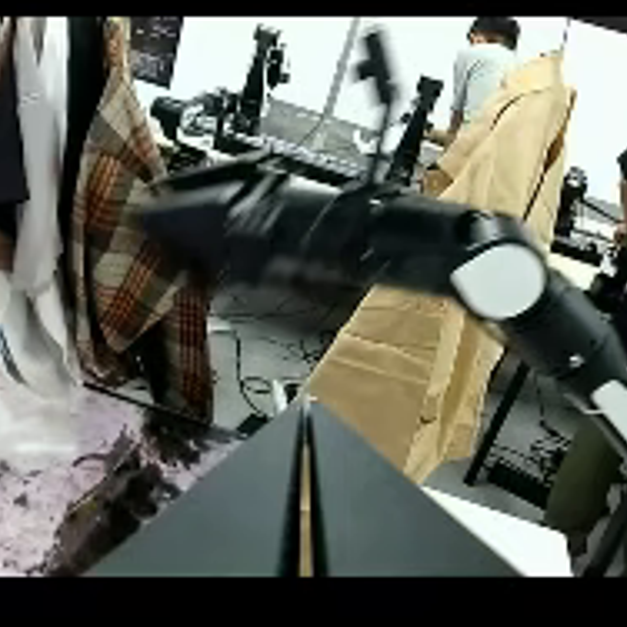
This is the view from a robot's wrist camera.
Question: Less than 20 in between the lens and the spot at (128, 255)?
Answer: no

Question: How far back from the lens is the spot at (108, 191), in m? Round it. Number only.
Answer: 0.91

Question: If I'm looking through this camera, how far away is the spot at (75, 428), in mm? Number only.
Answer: 1080

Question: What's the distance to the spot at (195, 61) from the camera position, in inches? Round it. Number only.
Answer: 139

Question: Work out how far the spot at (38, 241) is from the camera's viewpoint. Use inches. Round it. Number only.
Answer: 35

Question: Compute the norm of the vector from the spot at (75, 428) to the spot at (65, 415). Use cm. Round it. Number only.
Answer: 2

